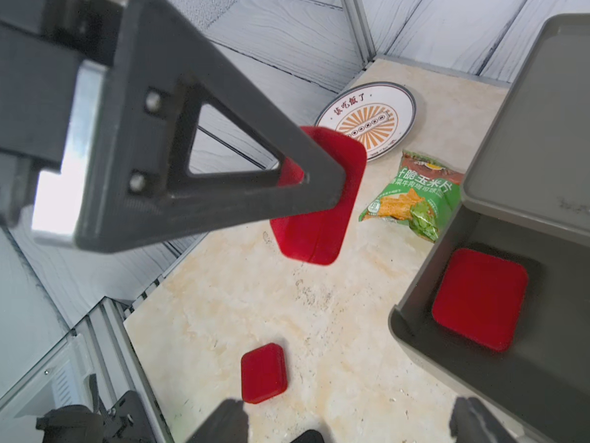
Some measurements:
distance pixel (302, 157) to the round plate at (369, 117)	0.53 metres
pixel (499, 361)–pixel (408, 122) distance	0.42 metres
pixel (111, 61) to pixel (138, 232) dist	0.04 metres
closer one (pixel (499, 361), pixel (408, 122))	Pixel (499, 361)
viewer distance to the round plate at (369, 117)	0.60 metres
pixel (111, 61) z-depth	0.10 metres
distance pixel (10, 348) to pixel (541, 284)	0.78 metres
further back: pixel (541, 284) or pixel (302, 157)	Pixel (541, 284)
